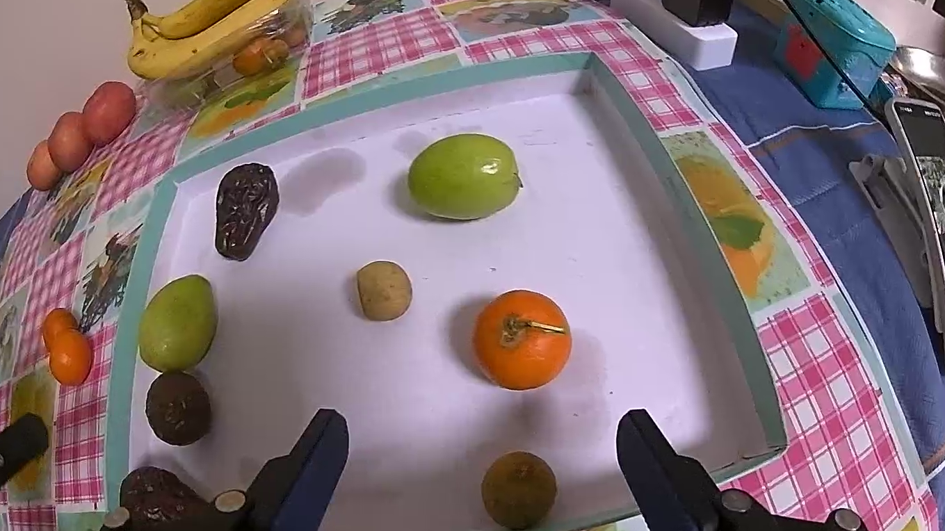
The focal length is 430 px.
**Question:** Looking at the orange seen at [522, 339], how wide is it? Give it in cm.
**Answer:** 3.5

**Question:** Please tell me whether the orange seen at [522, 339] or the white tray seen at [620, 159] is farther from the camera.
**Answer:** white tray

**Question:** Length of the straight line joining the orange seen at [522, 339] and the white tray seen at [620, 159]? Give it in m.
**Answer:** 0.126

